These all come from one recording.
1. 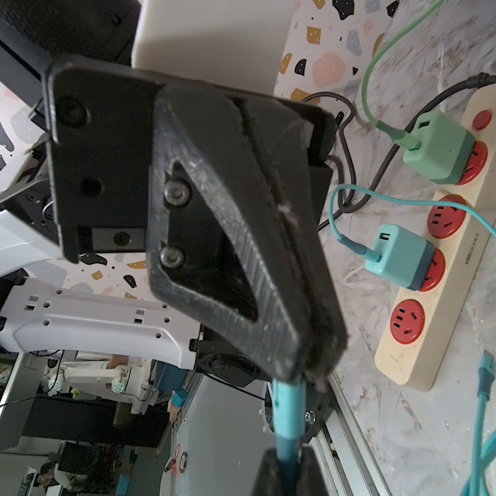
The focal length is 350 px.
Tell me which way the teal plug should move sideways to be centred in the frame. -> left
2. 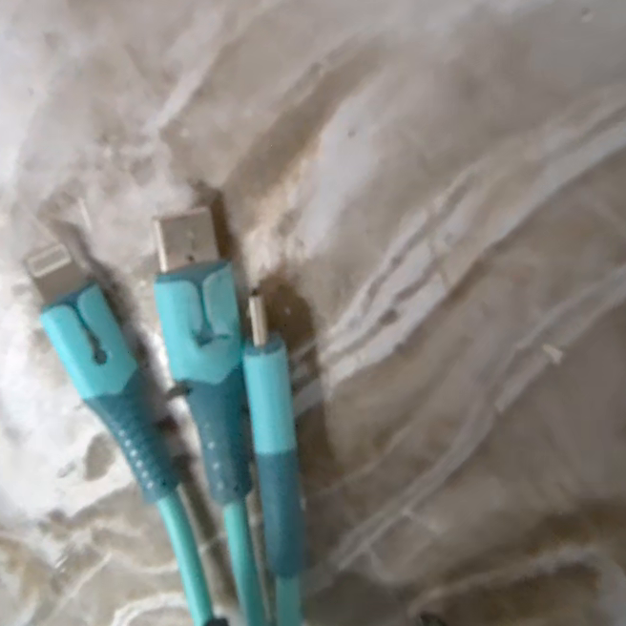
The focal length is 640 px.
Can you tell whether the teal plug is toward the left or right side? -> left
